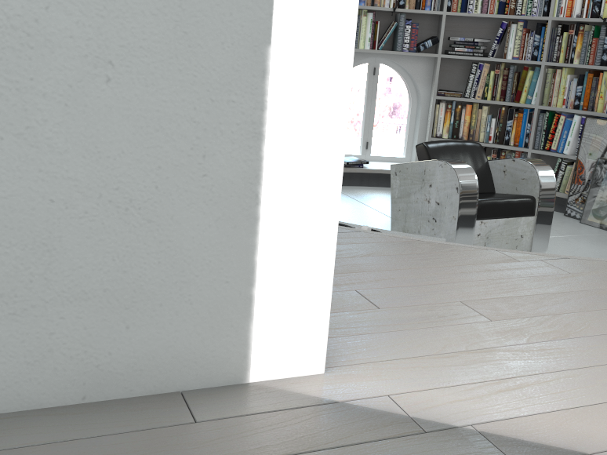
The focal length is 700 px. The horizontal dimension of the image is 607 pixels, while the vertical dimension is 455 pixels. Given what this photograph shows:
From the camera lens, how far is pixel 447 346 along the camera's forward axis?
1.58 metres

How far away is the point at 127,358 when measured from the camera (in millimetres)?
1227

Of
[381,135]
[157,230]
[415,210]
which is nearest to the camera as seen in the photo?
[157,230]

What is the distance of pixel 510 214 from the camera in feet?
14.8

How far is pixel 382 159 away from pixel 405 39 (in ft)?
4.18

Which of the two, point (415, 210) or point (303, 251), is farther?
point (415, 210)

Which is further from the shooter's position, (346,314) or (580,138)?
(580,138)

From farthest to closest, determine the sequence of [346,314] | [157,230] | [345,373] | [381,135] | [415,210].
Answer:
[381,135] → [415,210] → [346,314] → [345,373] → [157,230]

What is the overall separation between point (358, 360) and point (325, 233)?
320mm

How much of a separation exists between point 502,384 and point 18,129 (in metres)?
1.03

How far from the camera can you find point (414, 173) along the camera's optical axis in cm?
462

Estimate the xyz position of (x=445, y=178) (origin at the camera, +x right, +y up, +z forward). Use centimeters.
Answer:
(88, 31, 435)

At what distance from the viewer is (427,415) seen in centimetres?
128

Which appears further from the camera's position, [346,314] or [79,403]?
[346,314]

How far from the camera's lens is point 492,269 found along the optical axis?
7.09 feet

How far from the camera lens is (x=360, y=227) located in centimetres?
303

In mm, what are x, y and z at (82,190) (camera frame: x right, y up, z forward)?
(-359, 60, 1114)

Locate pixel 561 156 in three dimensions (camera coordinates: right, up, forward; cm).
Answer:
(225, 62, 616)

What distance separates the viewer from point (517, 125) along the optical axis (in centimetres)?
637

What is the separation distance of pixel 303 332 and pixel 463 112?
5529 mm

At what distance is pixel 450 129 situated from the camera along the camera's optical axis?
6.59 m

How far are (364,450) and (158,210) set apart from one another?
524 mm

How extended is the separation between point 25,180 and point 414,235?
7.41 ft
